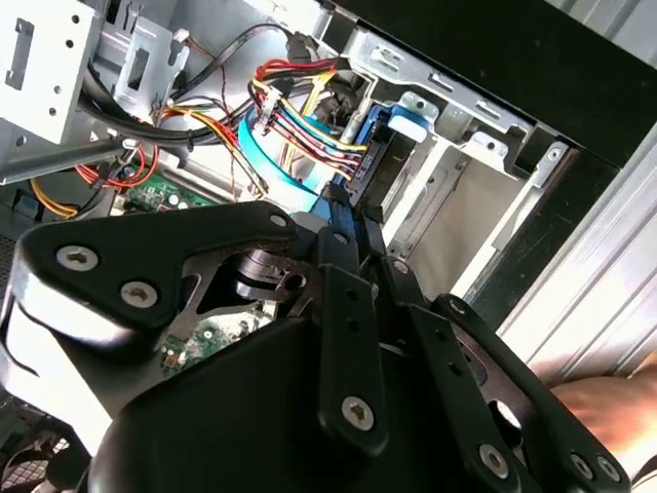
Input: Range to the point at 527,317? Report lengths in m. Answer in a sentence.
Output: From the lens, the point at 527,317 is about 0.390 m away.
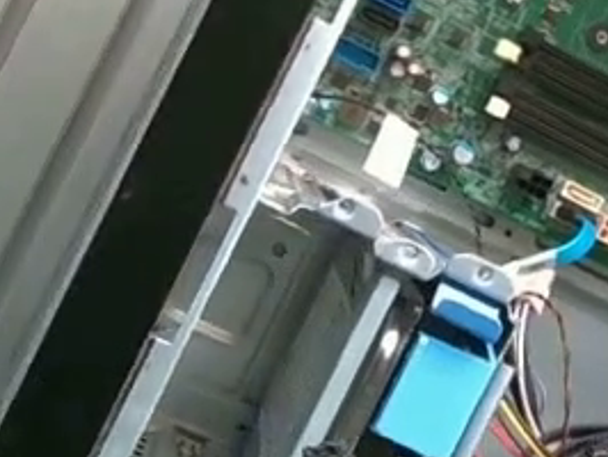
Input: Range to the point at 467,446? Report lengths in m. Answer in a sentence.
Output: From the lens, the point at 467,446 is about 0.231 m away.
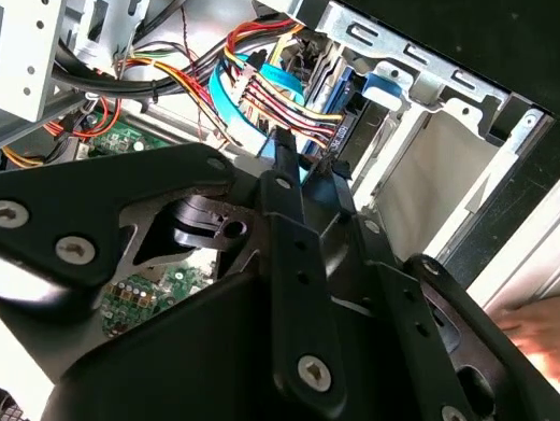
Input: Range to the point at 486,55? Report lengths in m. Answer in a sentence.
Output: From the lens, the point at 486,55 is about 0.161 m away.
